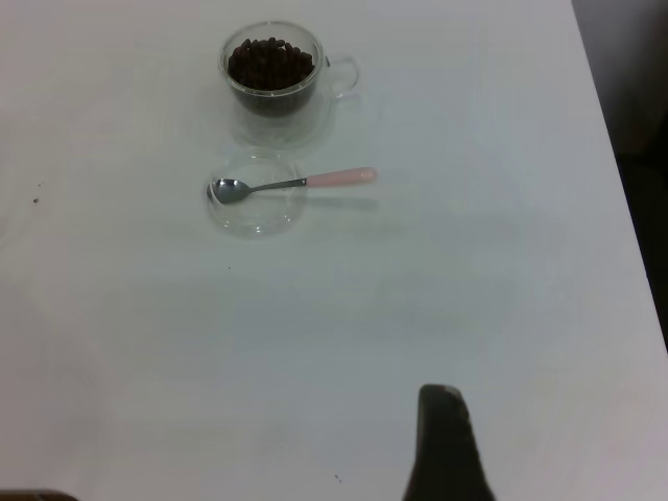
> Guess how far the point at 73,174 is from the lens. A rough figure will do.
Approximately 56 cm.
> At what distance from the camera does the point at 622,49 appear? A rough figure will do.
Approximately 98 cm.
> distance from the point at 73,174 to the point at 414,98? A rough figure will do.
Approximately 32 cm.
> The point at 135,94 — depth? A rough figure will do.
Approximately 61 cm.
